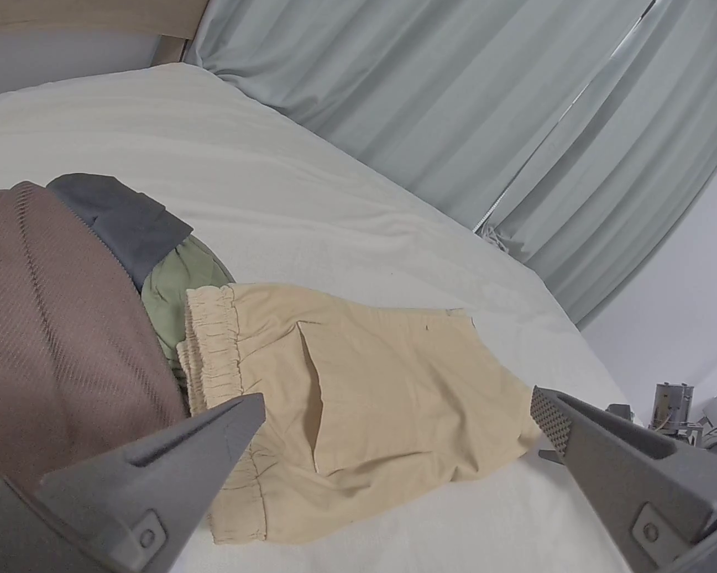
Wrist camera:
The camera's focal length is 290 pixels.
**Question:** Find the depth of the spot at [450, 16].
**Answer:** 70.3 centimetres

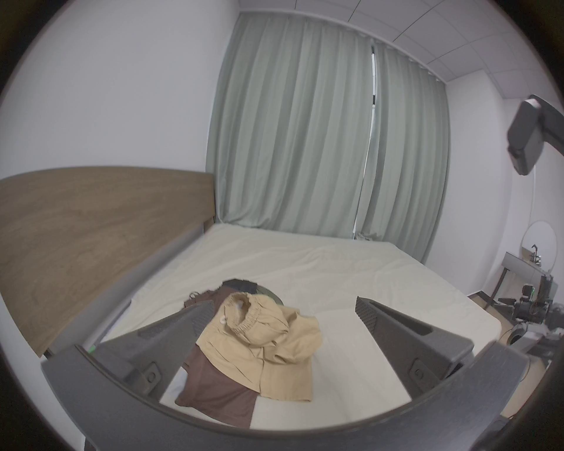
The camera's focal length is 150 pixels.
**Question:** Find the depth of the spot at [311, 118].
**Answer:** 117.3 centimetres

